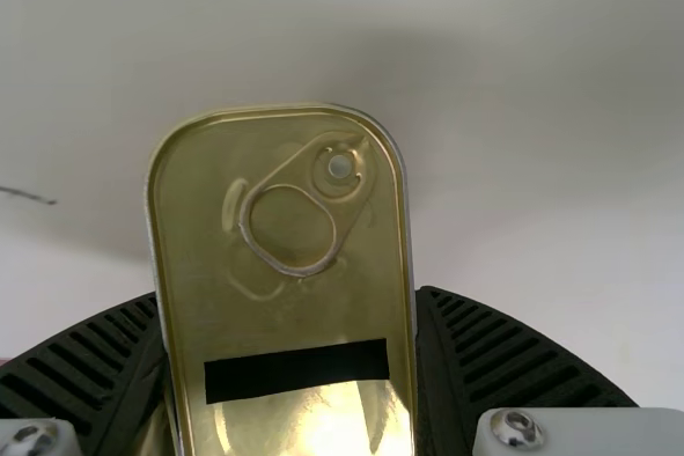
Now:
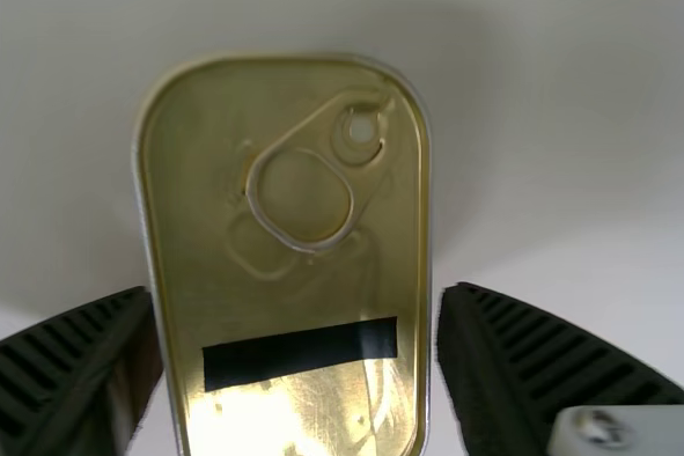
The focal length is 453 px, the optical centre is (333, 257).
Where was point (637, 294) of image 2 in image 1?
[673, 266]
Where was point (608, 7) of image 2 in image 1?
[618, 30]
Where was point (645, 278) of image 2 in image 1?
[679, 251]
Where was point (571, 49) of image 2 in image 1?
[591, 65]
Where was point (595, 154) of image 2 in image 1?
[621, 148]
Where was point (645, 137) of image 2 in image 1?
[663, 130]
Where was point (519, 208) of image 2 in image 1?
[561, 197]
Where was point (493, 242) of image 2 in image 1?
[542, 227]
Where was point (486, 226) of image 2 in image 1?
[535, 213]
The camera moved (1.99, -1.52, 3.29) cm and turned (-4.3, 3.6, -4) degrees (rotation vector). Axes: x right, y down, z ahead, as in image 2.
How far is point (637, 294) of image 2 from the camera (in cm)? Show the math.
In image 1: (673, 266)
Lens distortion: small
With the camera's turn undone = (673, 266) rotated by (4.3, -3.6, 4) degrees = (630, 254)
Shift in y = 254 - 294 = -40 px
Pixels from centre = 254 - 257 = -3 px
Depth = (focal length * move down - pixels from centre * move ahead) / shift = (453 * (-1.52) - (-3) * 3.29) / (-40) = (-688.56 - (-9.87)) / (-40) = -678.69 / (-40) = 17.0 cm
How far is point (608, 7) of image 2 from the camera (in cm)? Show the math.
In image 1: (618, 30)
Lens distortion: small
With the camera's turn undone = (618, 30) rotated by (4.3, -3.6, 4) degrees = (606, 15)
Shift in y = 15 - 7 = 8 px, too small to triangulate
Estimated depth: about 13.6 cm
